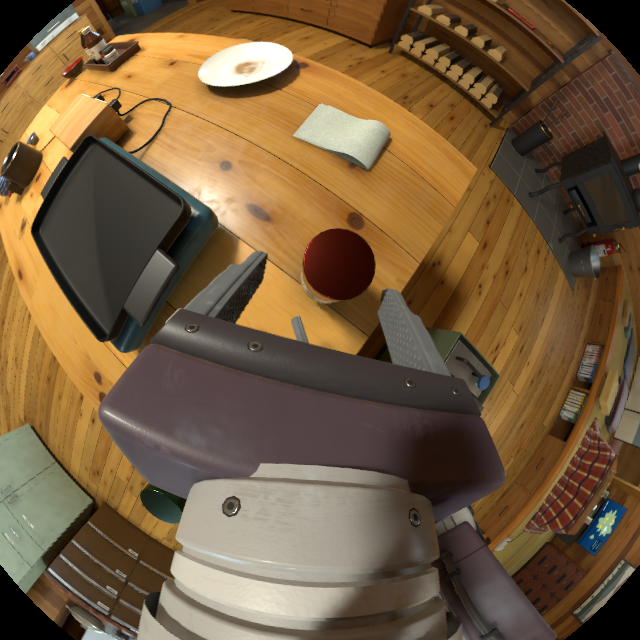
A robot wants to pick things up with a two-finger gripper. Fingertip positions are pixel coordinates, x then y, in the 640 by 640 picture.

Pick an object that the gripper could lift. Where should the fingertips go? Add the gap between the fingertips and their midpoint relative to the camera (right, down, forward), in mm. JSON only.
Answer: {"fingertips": [[305, 240], [364, 296]], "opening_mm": 90, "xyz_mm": [17, -57, 262]}

